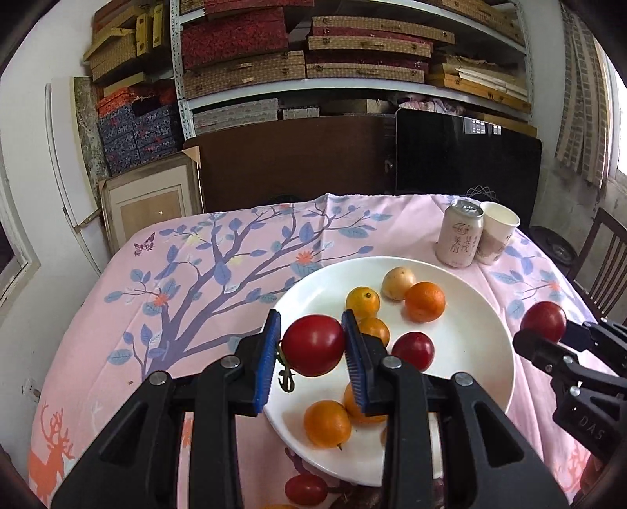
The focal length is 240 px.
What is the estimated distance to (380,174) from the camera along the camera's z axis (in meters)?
1.018

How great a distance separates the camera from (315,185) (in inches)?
40.95

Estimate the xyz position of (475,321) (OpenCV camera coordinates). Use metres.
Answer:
(0.188, 0.073, 0.221)

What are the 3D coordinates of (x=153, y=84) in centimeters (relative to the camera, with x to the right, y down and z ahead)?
(-97.9, -108.4, 96.8)

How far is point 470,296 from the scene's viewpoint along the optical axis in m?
0.238

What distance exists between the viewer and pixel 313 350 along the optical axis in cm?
9.5

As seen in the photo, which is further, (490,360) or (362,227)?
(362,227)

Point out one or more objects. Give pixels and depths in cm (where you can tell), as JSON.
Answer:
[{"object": "wooden chair", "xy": [604, 266]}, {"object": "white plate", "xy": [482, 325], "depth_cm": 21.1}, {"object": "red tomato", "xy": [314, 345], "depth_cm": 9.6}]

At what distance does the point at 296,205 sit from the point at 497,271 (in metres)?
0.404

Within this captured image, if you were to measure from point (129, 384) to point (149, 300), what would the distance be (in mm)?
143

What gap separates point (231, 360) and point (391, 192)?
1.122m

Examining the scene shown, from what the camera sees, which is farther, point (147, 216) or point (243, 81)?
point (147, 216)

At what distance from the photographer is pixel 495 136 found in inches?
31.23

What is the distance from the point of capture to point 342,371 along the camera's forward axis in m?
0.210

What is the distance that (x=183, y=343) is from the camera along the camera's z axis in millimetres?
247

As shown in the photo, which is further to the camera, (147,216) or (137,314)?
(147,216)

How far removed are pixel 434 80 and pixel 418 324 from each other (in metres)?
1.150

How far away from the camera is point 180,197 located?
960mm
